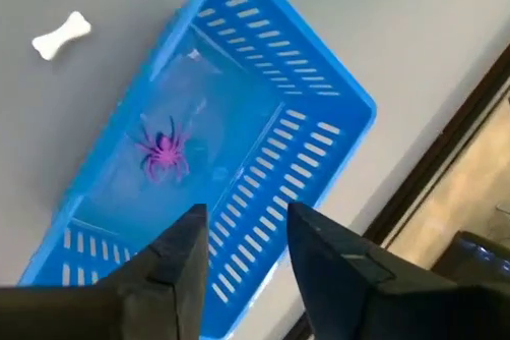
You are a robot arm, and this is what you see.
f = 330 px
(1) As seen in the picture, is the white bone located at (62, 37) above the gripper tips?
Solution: Yes.
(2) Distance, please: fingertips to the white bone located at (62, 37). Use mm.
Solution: Something like 111 mm.
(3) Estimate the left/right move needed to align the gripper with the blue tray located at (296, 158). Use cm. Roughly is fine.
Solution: It comes to 4 cm to the right.
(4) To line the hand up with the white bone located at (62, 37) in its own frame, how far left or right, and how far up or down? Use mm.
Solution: The gripper should go 75 mm to the left and 57 mm up.
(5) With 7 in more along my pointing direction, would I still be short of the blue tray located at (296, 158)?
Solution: No
